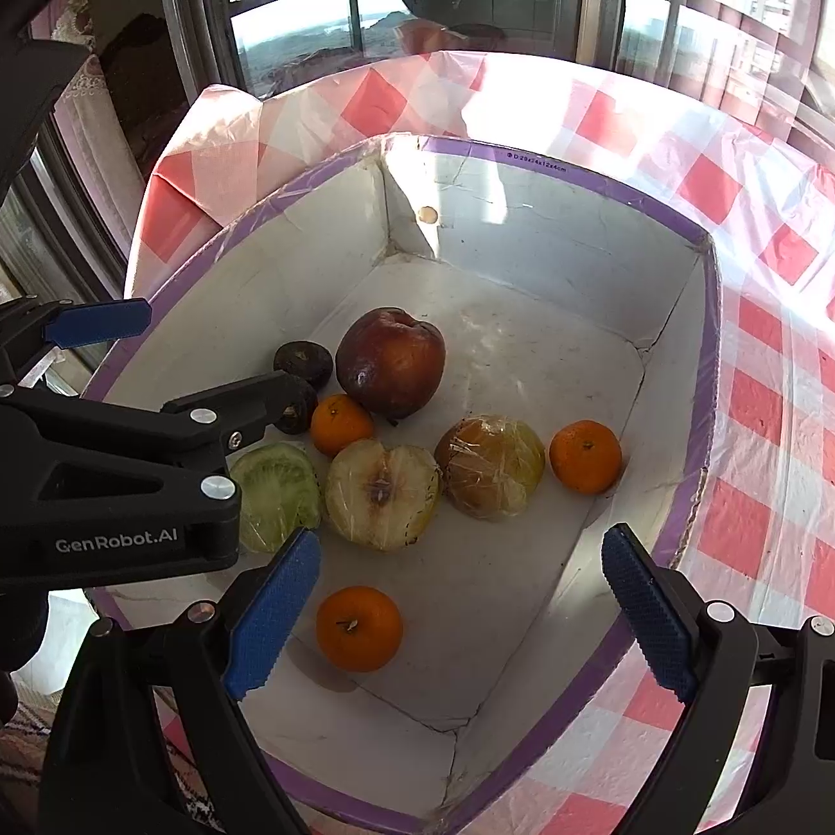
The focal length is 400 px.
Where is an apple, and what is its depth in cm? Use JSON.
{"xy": [392, 360], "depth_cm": 20.9}
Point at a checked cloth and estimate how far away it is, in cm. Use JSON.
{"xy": [801, 386], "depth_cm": 26.7}
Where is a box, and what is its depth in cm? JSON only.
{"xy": [705, 360], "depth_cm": 14.1}
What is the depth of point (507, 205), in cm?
24.7
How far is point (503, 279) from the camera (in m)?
0.301
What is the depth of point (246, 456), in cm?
20.1
